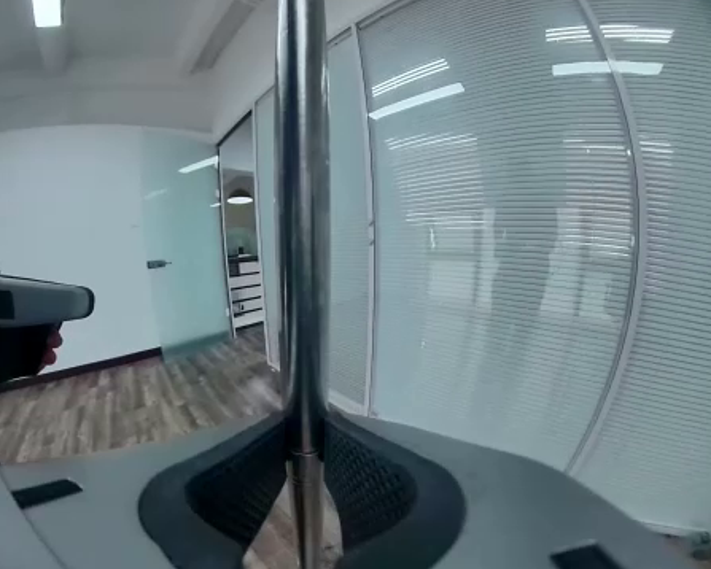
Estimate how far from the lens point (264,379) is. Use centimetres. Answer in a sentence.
From the viewpoint of this photo, point (264,379) is 178.2 cm away.

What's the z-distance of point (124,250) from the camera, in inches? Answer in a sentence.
From the lens, point (124,250) is about 61.9 in away.

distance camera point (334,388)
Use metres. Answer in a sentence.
Measured from the camera, point (334,388) is 1.516 m away.

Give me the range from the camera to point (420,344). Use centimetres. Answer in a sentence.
The depth of point (420,344) is 112.2 cm.

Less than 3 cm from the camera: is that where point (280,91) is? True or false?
false

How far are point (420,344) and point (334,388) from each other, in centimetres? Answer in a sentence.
Measured point to point, point (420,344) and point (334,388) are 71.9 cm apart.

